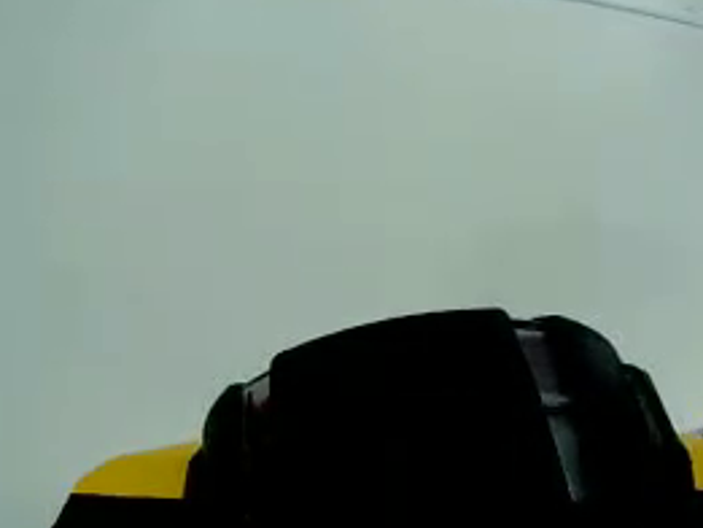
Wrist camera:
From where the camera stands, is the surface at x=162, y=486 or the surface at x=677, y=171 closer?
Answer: the surface at x=162, y=486
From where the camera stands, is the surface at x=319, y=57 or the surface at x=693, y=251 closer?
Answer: the surface at x=693, y=251
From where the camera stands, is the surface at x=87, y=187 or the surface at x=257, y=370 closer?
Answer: the surface at x=257, y=370
